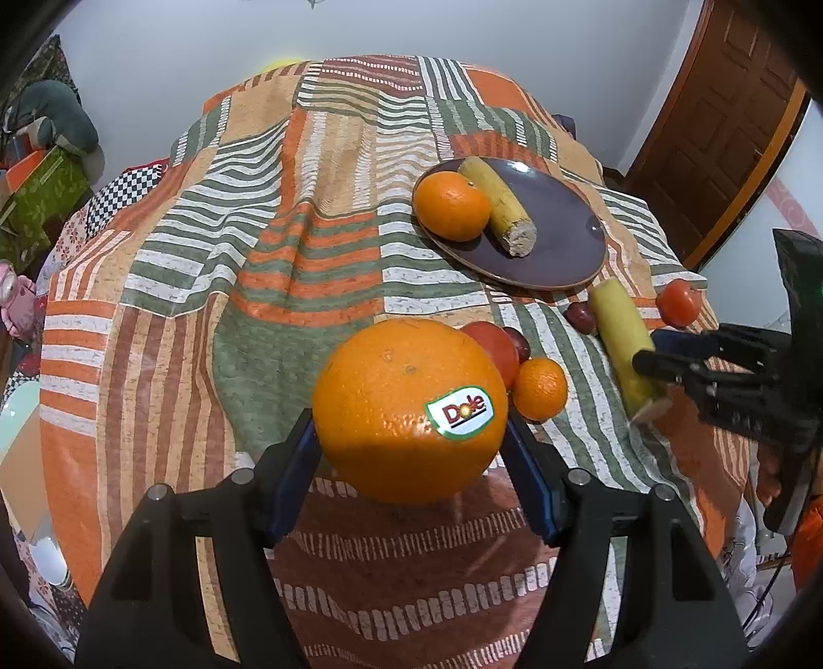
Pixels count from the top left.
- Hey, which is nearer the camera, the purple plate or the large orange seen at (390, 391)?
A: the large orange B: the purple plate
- A
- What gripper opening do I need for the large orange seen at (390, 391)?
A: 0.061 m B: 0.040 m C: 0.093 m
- A
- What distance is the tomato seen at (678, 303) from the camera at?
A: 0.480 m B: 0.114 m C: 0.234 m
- C
